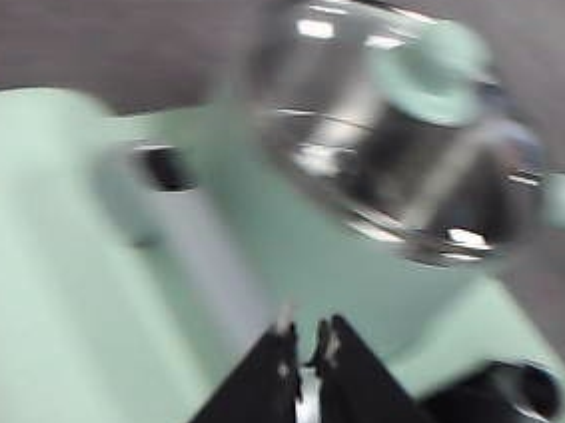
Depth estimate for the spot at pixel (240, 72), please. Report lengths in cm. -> 37.5 centimetres
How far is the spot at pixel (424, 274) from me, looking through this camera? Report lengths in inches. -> 14.2 inches
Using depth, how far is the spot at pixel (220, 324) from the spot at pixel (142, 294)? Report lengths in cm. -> 4.6 centimetres
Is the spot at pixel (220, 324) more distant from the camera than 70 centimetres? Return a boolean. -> false
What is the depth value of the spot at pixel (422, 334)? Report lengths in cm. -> 41.4 centimetres
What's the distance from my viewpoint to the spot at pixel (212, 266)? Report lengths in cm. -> 32.2 centimetres
